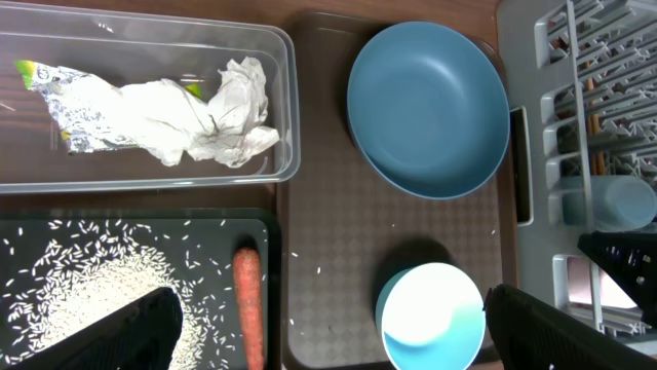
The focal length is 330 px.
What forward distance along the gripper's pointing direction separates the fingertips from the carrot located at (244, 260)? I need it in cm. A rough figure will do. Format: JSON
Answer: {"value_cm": 19}
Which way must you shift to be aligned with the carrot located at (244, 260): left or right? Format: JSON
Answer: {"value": "left"}
